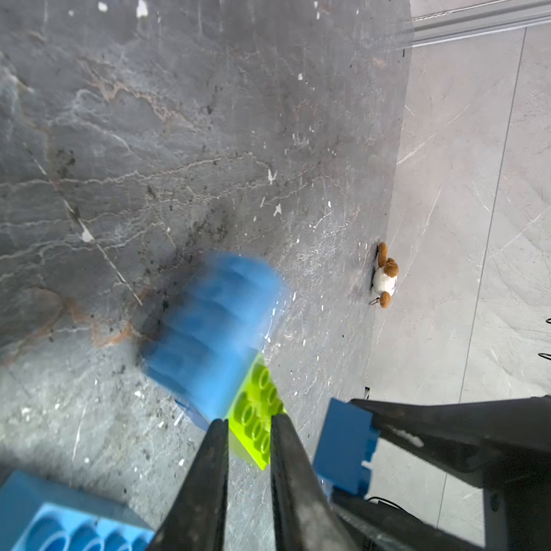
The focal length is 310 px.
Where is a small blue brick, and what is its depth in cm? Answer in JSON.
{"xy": [347, 441], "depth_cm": 13.2}
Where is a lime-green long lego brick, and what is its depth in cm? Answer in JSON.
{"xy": [258, 404], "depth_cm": 14.9}
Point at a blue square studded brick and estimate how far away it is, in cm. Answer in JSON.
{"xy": [38, 515], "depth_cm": 8.5}
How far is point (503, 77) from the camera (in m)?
0.572
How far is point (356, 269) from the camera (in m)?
0.451
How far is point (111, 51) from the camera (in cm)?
10.2
